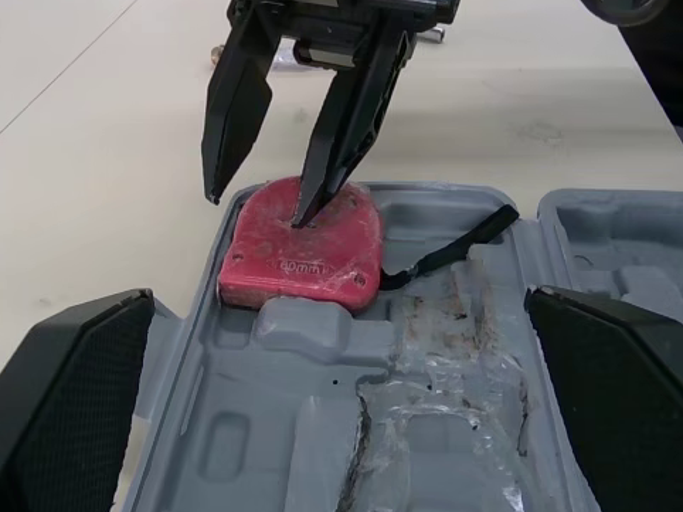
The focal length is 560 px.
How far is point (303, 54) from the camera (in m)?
0.222
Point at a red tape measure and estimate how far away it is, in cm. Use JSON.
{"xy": [301, 253], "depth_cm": 21.1}
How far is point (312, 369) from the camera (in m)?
0.191
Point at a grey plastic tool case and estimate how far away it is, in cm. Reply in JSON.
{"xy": [442, 389], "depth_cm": 18.3}
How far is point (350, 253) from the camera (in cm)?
21.0
